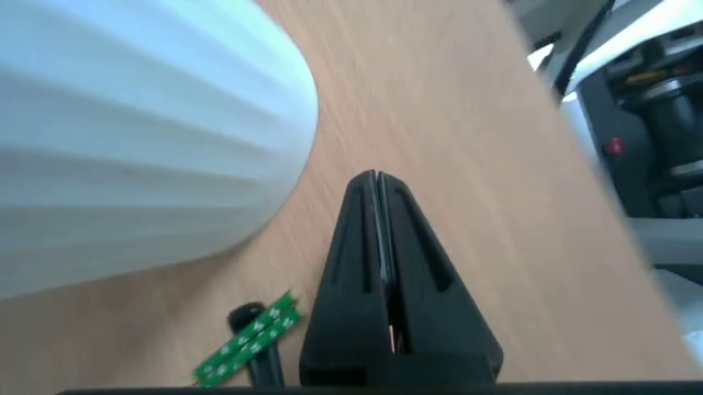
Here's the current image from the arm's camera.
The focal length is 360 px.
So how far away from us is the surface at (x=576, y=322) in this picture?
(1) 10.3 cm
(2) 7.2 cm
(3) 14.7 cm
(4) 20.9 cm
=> (3)
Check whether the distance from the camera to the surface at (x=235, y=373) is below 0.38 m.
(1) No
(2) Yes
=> (2)
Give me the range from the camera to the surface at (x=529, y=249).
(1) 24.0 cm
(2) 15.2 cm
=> (2)
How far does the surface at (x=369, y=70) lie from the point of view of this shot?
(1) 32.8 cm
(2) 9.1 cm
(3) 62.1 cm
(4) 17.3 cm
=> (4)
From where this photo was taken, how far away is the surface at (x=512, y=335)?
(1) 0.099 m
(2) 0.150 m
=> (2)
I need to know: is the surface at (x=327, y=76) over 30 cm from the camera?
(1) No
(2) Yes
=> (1)
